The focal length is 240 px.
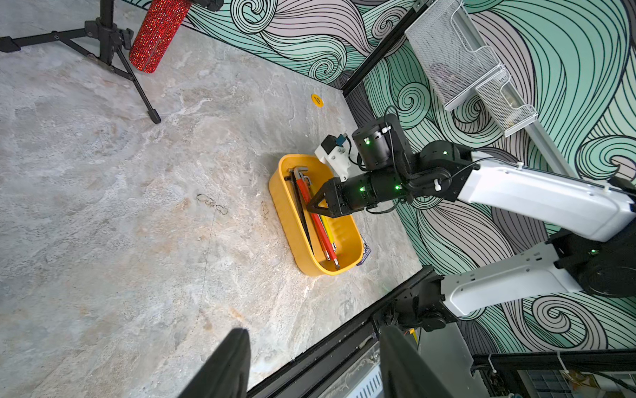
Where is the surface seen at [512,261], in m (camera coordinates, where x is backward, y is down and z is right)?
(-0.422, 0.104, 0.345)

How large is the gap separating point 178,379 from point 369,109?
946mm

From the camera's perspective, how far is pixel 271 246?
1.487ft

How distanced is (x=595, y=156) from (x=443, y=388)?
0.824 metres

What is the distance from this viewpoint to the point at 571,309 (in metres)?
0.607

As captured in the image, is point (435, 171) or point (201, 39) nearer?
point (435, 171)

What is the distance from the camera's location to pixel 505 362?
0.706 m

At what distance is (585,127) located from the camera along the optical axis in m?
0.580

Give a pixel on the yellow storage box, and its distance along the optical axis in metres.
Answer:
(288, 223), 0.467 metres

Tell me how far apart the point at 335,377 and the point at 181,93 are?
0.591 m

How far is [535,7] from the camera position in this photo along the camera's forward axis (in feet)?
2.016

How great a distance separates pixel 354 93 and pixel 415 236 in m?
0.591

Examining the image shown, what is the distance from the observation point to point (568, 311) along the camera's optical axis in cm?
61.2

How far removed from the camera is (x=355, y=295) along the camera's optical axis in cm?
54.2

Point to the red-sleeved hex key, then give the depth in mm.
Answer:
(319, 223), 534 mm

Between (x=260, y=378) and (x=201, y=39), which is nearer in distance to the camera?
(x=260, y=378)

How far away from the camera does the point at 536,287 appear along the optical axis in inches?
15.05

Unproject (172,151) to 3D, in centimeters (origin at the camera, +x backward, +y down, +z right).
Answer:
(-40.9, -7.8, -25.4)

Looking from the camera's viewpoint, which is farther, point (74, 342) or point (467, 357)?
point (467, 357)
